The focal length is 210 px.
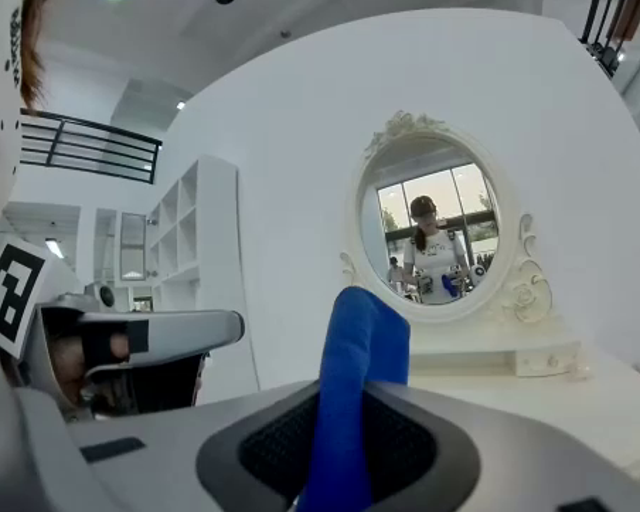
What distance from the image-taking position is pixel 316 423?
0.084m

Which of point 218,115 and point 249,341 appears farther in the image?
point 218,115

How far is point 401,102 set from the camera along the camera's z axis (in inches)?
26.85

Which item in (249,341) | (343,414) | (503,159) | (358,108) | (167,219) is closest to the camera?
(343,414)

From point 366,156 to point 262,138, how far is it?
29.73 inches

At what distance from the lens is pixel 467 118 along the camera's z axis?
54.2 cm

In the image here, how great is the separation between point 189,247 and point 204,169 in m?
0.480

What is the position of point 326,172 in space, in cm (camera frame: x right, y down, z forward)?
(2.3, -35.1, 87.5)

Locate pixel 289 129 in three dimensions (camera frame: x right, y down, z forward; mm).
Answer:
(-166, -657, 1045)

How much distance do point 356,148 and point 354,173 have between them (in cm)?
12.7

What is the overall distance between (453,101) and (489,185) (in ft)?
1.068

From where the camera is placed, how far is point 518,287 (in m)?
0.440

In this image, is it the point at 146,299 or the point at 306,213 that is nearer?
the point at 306,213

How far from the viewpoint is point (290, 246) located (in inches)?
38.45

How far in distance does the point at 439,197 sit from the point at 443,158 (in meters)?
0.137

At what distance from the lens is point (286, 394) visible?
0.084 m

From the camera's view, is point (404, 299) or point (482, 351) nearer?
point (482, 351)

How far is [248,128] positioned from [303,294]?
115.2 centimetres

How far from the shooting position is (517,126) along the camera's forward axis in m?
0.455

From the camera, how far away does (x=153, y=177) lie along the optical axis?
279.8 centimetres

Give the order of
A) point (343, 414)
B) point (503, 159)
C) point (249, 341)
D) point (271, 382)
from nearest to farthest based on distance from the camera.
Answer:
point (343, 414) → point (503, 159) → point (271, 382) → point (249, 341)

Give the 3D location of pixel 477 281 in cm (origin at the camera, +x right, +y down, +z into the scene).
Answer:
(46.6, 7.0, 53.3)

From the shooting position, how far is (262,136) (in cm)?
118.5
